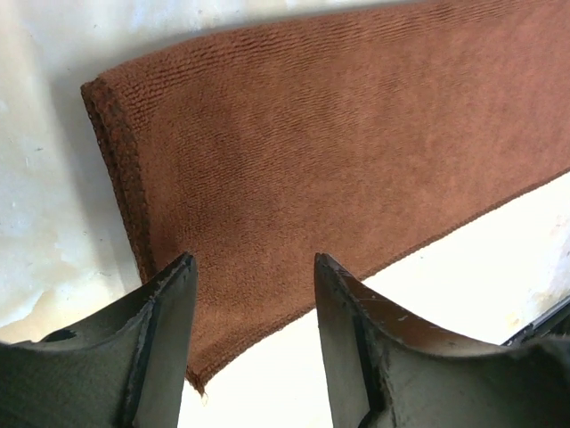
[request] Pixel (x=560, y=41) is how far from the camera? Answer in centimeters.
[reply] 25.9cm from the camera.
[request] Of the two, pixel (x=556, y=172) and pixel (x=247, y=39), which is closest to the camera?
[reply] That's pixel (x=247, y=39).
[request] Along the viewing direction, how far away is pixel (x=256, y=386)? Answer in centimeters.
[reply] About 22.5cm.
